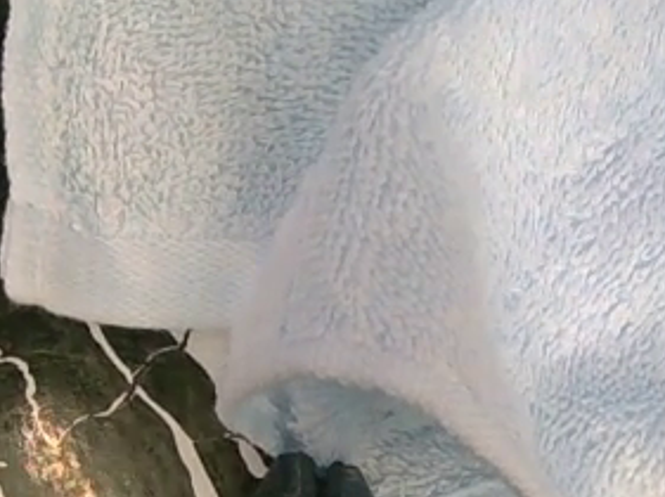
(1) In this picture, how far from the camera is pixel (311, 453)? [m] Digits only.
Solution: 0.153
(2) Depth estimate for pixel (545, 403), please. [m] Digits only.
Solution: 0.143
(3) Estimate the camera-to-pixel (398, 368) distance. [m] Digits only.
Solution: 0.144
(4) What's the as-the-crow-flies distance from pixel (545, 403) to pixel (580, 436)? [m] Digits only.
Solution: 0.008
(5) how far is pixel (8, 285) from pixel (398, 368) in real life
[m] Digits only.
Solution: 0.061
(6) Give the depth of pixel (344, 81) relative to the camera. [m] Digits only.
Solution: 0.146
